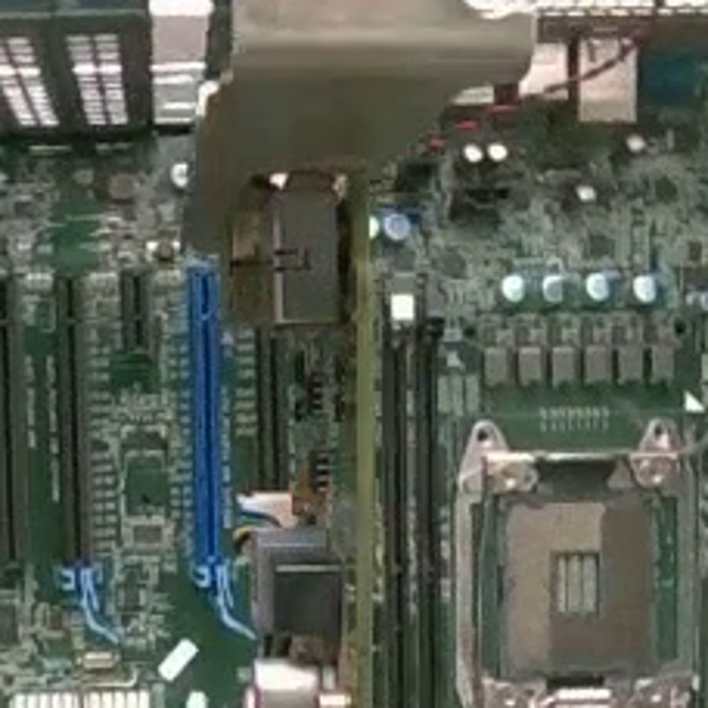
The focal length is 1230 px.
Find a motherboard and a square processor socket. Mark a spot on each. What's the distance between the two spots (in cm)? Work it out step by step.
Motherboard: at (619, 408), depth ≈ 38.4 cm
Square processor socket: at (579, 594), depth ≈ 38.7 cm
Gap across the image ≈ 6.0 cm
Depth gap = 38.7 - 38.4 = 0.3 cm
Distance = √(gap across the image² + depth gap²) = √(6.0² + 0.3²) = 6.0 cm
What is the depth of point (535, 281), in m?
0.381
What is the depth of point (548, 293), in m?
0.374
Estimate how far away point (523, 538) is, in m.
0.384
